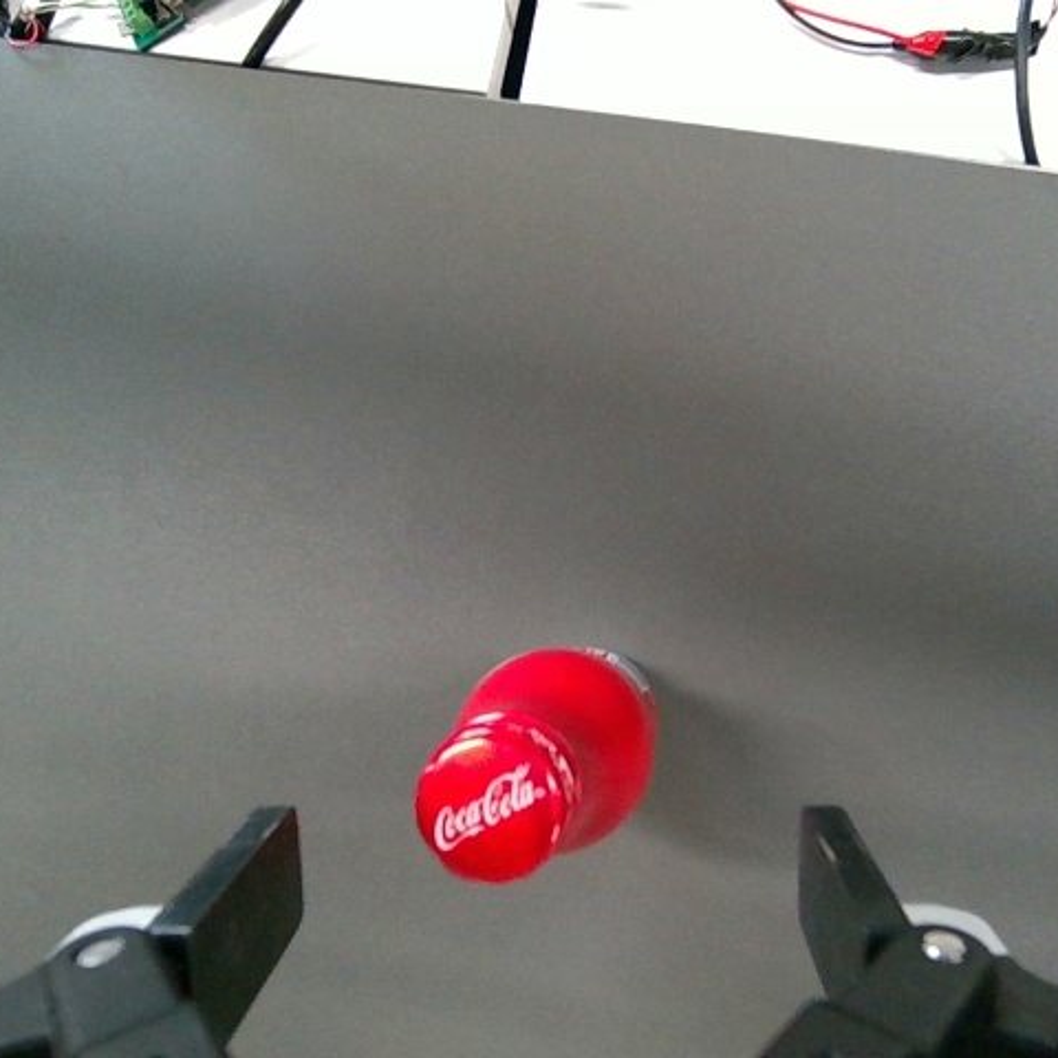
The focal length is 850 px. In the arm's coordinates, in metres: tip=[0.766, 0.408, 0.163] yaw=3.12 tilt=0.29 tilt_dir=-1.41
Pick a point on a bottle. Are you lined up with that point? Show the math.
Bottle: at (534, 768)
Where the gripper would land: (540, 821)
Gap right in the picture ≈ 0.000 m
Gap up in the picture ≈ 0.010 m
Picture right, in the arm's axes = (cos(yaw), sin(yaw)) = (cos(3.12), sin(3.12)) = (-1.000, 0.022)
Picture up, in the arm's axes = (-sin(yaw), cos(yaw)) = (-0.022, -1.000)
Move = gap right * picture right + gap up * picture up = 0.000 * (-1.000, 0.022) + 0.010 * (-0.022, -1.000) = (0.000, -0.010) m
Goal = tip + move = (0.766, 0.408) + (0.000, -0.010) = (0.766, 0.398) m
Distance to move = sqrt(0.000^2 + (-0.010)^2) = 0.010 m
Lined up (within 0.02 m)? 0.010 < 0.02, so yes
